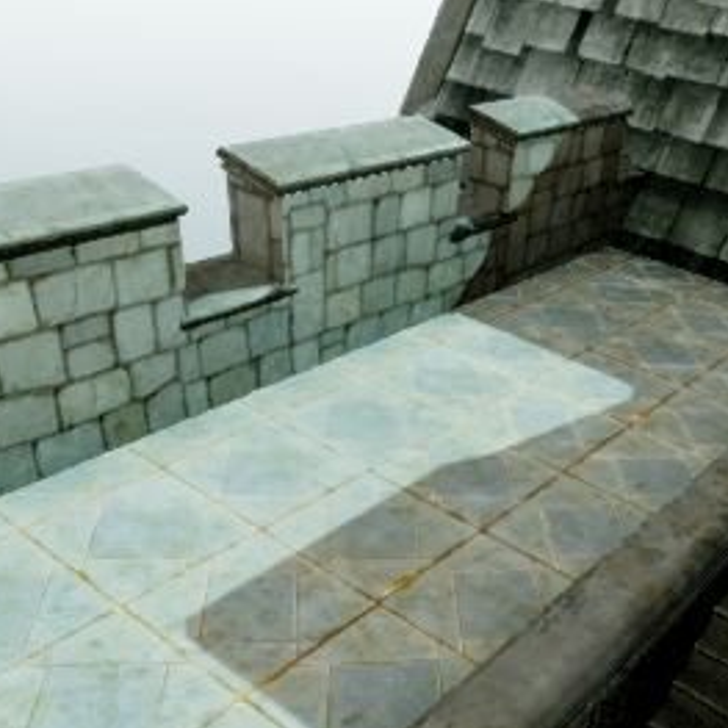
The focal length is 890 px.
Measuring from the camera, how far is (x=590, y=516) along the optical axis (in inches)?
244

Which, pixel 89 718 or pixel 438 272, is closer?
pixel 89 718

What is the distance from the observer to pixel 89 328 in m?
6.37

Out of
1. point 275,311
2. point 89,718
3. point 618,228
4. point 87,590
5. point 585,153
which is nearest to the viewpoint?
point 89,718

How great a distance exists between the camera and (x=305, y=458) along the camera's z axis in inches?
267

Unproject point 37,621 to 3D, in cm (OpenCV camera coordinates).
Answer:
(-185, 150, 514)

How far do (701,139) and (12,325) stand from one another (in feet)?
28.5

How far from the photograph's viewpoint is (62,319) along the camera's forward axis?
6.21 metres

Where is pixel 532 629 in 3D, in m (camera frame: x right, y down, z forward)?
(1.00, 1.57, 4.98)

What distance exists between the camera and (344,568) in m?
5.60

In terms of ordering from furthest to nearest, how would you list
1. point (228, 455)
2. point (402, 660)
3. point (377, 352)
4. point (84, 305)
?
point (377, 352) > point (228, 455) > point (84, 305) > point (402, 660)

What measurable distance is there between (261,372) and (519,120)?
13.1ft

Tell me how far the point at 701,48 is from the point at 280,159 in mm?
6728

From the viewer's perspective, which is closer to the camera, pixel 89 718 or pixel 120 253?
pixel 89 718

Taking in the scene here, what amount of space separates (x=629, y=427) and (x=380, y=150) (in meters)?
3.19

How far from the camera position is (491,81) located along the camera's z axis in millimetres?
13270

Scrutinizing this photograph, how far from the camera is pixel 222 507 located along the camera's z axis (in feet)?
20.3

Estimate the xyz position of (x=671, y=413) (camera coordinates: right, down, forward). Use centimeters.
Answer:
(272, 45, 762)

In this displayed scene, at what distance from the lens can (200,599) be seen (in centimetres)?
532

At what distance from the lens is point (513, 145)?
9364 millimetres

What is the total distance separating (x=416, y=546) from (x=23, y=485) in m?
2.73

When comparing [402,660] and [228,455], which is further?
[228,455]

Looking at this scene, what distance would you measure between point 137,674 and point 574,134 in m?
7.62
